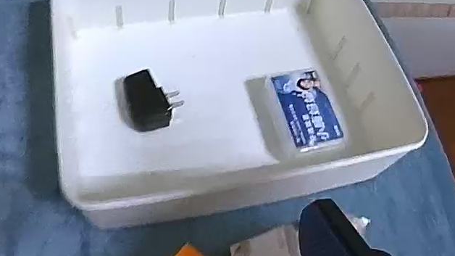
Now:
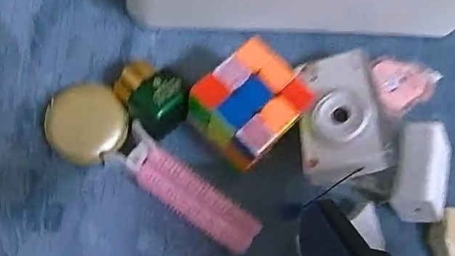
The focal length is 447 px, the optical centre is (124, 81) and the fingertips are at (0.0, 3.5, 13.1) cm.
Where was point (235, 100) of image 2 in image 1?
out of view
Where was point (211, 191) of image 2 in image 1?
out of view
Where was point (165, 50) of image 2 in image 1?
[119, 245]
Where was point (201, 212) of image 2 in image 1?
out of view
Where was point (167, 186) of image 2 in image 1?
out of view
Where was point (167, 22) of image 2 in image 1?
[117, 225]
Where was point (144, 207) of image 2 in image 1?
out of view
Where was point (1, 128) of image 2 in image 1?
out of view
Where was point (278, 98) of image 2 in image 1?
out of view
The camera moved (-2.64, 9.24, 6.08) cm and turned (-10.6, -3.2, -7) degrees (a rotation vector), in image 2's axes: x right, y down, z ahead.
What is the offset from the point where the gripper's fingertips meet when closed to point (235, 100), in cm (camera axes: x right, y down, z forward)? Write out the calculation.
Same point in image 1: out of view, so can't triangulate
Estimated depth ~ 24.7 cm
Right of the camera ~ 6.3 cm
Down from the camera ~ 1.1 cm
Offset = (right, down, depth) - fingertips = (6.3, 1.1, 24.7) - (0.0, 3.5, 13.1) = (6.3, -2.4, 11.6) cm
Between the fingers? no
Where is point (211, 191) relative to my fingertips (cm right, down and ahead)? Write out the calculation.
Same point in image 1: out of view, so can't triangulate
Estimated depth ~ 25.5 cm
Right of the camera ~ 5.2 cm
Down from the camera ~ 6.5 cm
Offset = (right, down, depth) - fingertips = (5.2, 6.5, 25.5) - (0.0, 3.5, 13.1) = (5.2, 3.0, 12.4) cm
Between the fingers? no
